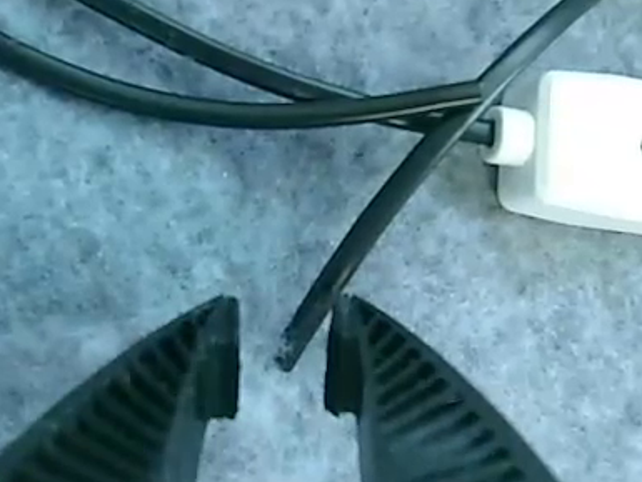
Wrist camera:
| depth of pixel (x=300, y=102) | 0.13 meters |
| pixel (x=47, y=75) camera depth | 0.12 meters |
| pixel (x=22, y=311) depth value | 0.12 meters |
